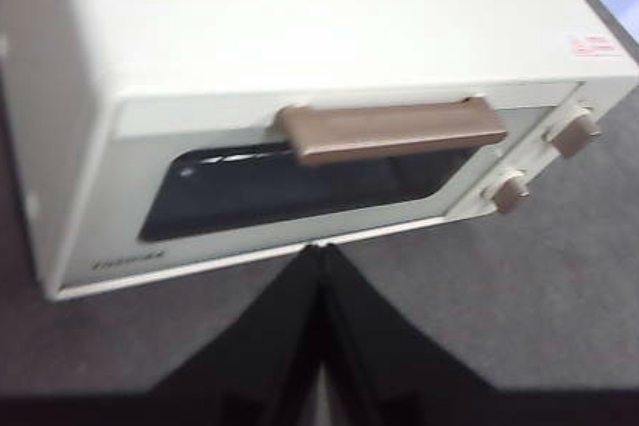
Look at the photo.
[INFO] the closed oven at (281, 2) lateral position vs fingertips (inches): left: 0.8
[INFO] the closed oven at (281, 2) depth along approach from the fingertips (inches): 8.7
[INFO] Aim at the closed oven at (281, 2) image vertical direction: up
